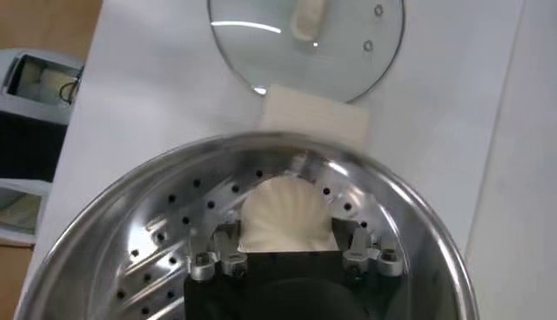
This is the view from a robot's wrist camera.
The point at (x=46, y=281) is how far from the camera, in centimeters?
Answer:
17.3 centimeters
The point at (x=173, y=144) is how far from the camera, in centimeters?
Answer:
38.9 centimeters
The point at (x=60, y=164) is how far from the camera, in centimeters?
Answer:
37.3 centimeters
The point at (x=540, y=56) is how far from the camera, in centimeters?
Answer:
44.1 centimeters
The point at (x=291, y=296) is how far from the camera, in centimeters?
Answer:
13.2 centimeters
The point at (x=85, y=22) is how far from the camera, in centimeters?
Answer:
105.4 centimeters
